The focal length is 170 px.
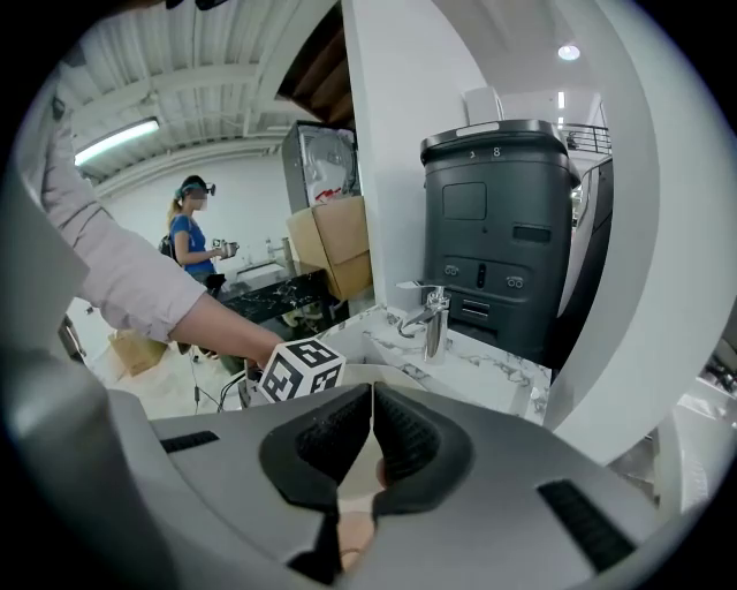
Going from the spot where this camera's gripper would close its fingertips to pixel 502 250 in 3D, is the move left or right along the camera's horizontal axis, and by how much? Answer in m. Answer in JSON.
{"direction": "right", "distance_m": 0.431}

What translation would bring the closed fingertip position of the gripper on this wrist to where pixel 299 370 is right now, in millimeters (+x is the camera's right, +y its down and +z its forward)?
(-69, 27, 65)

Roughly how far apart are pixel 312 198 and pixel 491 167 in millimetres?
1374

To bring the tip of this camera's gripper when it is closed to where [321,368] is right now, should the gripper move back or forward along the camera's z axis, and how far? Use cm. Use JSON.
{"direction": "forward", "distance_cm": 7.8}

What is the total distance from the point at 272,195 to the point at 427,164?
11.110 ft

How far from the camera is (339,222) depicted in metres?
0.736

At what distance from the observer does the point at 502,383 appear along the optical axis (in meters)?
0.264

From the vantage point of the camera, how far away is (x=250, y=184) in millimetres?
2534

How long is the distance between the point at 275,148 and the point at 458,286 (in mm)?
3750

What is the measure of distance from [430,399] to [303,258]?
3.661ft

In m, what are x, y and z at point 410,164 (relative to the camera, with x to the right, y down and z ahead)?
(0.204, -0.675, 0.758)

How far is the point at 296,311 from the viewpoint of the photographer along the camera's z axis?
1.340 m

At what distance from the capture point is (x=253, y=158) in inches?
94.11

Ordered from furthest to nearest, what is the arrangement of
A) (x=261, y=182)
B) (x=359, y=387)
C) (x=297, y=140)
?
(x=261, y=182) > (x=297, y=140) > (x=359, y=387)

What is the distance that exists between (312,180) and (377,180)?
3.193 ft

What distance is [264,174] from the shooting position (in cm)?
260.8

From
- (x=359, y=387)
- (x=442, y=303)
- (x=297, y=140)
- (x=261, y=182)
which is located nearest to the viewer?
(x=359, y=387)

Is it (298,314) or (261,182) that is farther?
(261,182)

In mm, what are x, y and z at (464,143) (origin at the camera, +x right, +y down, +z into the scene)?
(299, -486, 409)

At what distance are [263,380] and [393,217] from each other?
806 millimetres

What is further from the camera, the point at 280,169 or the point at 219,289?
the point at 280,169

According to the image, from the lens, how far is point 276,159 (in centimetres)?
262.6

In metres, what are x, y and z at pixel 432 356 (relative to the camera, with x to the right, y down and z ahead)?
(0.127, 0.124, 0.337)

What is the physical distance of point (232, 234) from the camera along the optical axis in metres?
2.590

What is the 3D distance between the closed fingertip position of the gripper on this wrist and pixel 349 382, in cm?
36.3

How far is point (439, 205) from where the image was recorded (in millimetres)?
591
